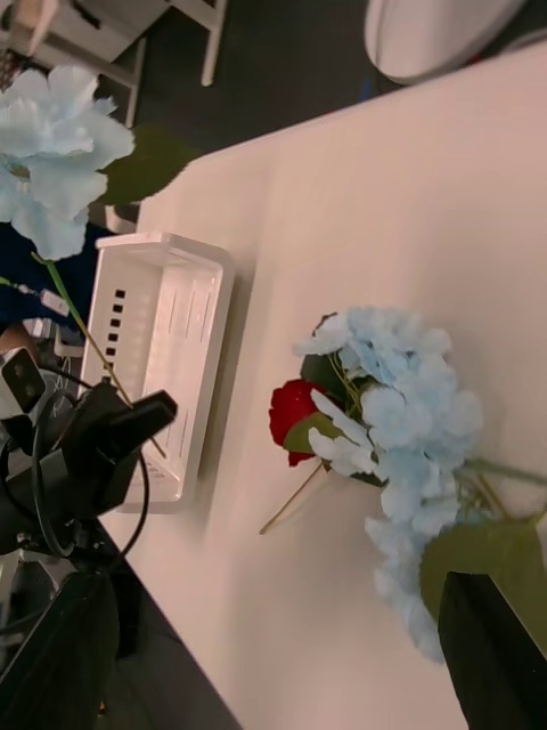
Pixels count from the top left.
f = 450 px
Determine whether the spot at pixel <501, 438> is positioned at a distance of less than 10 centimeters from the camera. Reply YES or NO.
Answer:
NO
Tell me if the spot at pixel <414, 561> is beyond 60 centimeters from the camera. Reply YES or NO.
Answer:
NO
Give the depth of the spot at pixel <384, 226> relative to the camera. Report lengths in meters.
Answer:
0.435 meters
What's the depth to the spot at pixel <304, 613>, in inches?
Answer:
18.4 inches
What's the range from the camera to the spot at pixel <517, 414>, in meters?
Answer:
0.323 meters
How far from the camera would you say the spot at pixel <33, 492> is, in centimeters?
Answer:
31.2 centimeters
